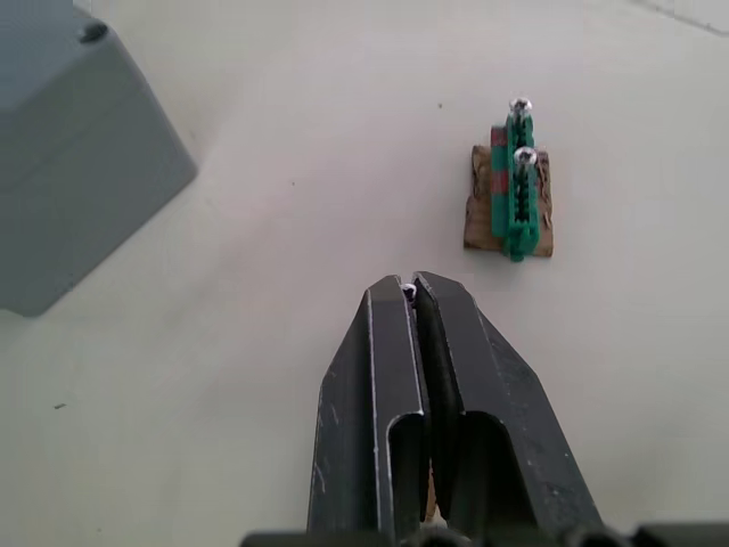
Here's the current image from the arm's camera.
- Measure the straight-line distance from the point at column 178, row 163 to the point at column 85, row 218. Give it in cm.
- 3.4 cm
- Would you say the point at column 174, row 146 lies more than 10 cm from where the camera is?
- yes
- Looking at this photo, what's the depth of the point at column 85, row 218, in cm?
- 13.3 cm
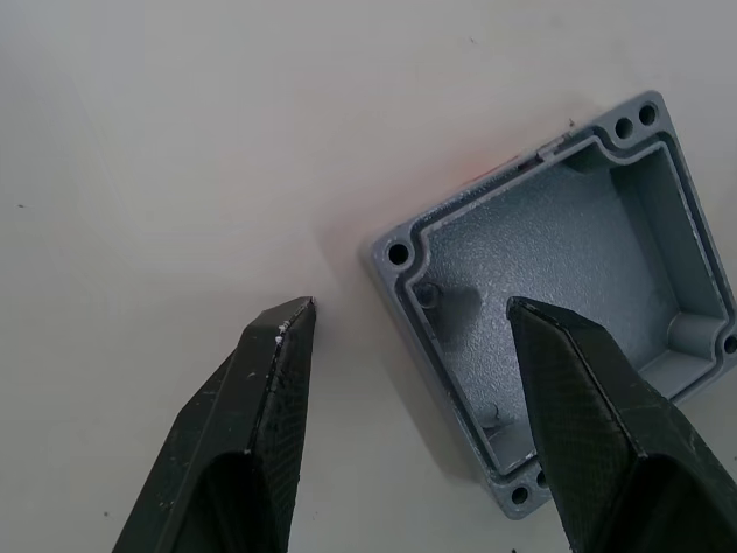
- Measure the straight-line distance from the point at column 116, row 216 to the point at column 717, row 348. Give it in cm.
- 14.3 cm
- Would you say the point at column 717, row 348 lies more than 20 cm from where the camera is?
- no
- Looking at this photo, what's the depth of the point at column 343, row 155, in cm?
- 10.5 cm
